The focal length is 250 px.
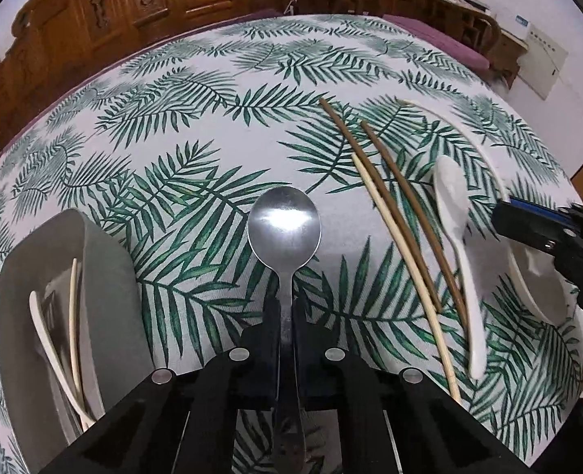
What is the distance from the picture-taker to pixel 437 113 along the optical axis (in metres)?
0.220

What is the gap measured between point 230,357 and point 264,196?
95 millimetres

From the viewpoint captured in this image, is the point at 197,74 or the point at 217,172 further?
the point at 197,74

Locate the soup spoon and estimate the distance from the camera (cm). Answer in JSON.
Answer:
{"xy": [456, 227], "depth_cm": 15.0}

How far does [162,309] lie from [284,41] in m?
0.404

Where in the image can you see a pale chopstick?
[73, 313]

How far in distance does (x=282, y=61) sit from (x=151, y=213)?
25.4 centimetres

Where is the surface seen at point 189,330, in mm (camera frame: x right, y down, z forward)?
(-59, 54, 129)

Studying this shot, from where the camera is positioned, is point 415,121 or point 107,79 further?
point 107,79

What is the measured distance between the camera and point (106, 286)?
10.3 centimetres

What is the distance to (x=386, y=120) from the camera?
208mm

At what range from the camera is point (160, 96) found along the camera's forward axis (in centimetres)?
24.7

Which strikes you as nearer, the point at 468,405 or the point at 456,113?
the point at 468,405

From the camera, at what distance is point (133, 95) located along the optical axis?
0.263 metres

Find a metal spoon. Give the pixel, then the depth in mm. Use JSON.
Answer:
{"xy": [284, 227], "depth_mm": 142}

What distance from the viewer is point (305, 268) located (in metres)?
0.145

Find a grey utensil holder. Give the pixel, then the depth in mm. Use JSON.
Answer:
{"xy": [96, 260], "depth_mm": 101}

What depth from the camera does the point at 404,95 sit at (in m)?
0.233

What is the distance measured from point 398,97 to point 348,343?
25.4 cm

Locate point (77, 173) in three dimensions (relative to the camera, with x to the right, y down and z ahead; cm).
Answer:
(-23.8, -7.3, 19.7)

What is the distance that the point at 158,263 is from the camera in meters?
0.149
